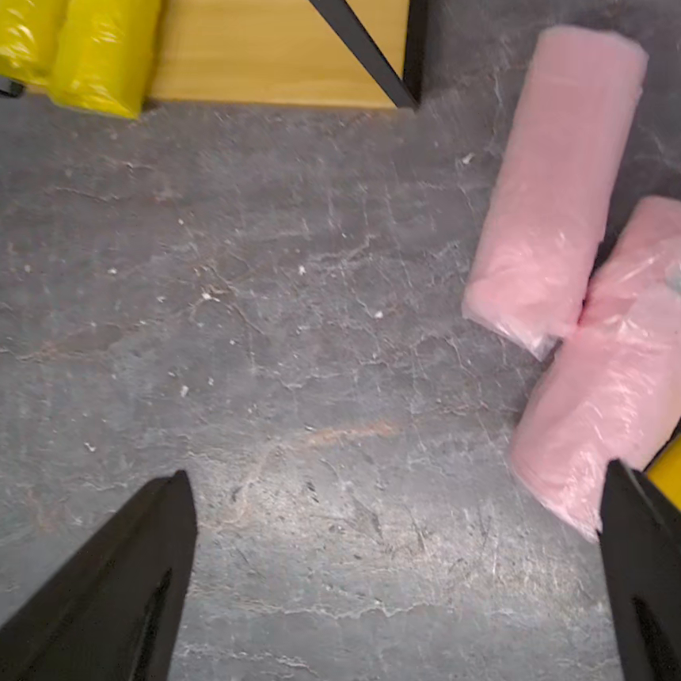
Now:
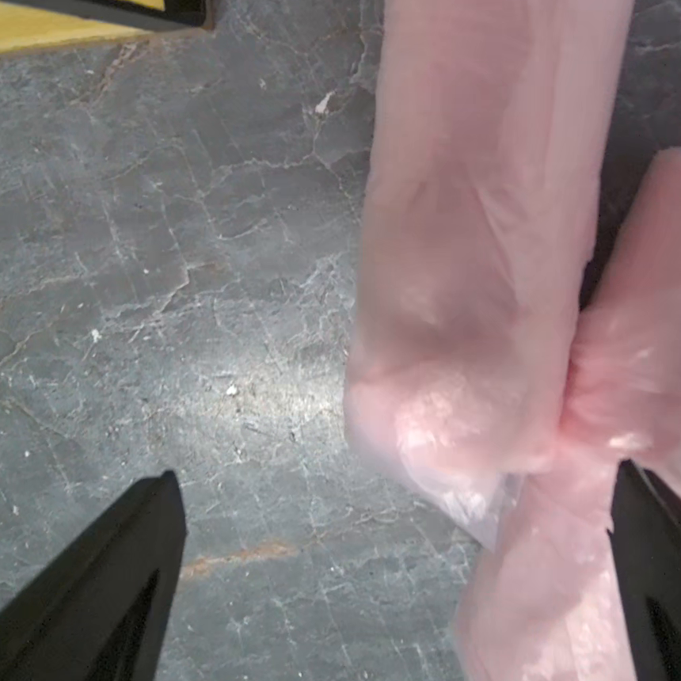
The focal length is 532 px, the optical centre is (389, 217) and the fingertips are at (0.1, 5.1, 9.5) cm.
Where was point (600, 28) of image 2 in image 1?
[614, 134]
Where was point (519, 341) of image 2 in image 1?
[563, 268]
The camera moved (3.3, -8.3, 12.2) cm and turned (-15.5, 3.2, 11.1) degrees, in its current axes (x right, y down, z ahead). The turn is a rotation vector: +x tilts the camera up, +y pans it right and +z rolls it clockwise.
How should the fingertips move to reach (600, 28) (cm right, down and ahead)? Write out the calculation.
In image 1: (614, 134)
Lens distortion: small
Corrected for the turn = (614, 134) rotated by (15.5, -3.2, -11.1) degrees = (563, -63)
Disparity in y = -63 - 28 = -91 px
Pixels from centre = -63 - 217 = -280 px
Depth = (focal length * move down - pixels from centre * move ahead) / disparity = (532 * (-8.3) - (-280) * 12.2) / (-91) = (-4415.6 - (-3416)) / (-91) = -999.6 / (-91) = 11.0 cm
Right of the camera ≈ 4.4 cm
Down from the camera ≈ -3.6 cm
Offset = (right, down, depth) - fingertips = (4.4, -3.6, 11.0) - (0.1, 5.1, 9.5) = (4.3, -8.7, 1.5) cm
Would the fingertips close on that exact spot? no
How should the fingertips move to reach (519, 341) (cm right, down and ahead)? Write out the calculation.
In image 1: (563, 268)
Lens distortion: small
Corrected for the turn = (563, 268) rotated by (15.5, -3.2, -11.1) degrees = (526, 92)
Disparity in y = 92 - 341 = -249 px
Pixels from centre = 92 - 217 = -125 px
Depth = (focal length * move down - pixels from centre * move ahead) / disparity = (532 * (-8.3) - (-125) * 12.2) / (-249) = (-4415.6 - (-1525)) / (-249) = -2890.6 / (-249) = 11.6 cm
Right of the camera ≈ 2.8 cm
Down from the camera ≈ 2.5 cm
Offset = (right, down, depth) - fingertips = (2.8, 2.5, 11.6) - (0.1, 5.1, 9.5) = (2.7, -2.6, 2.1) cm
Would the fingertips close on that exact spot? no
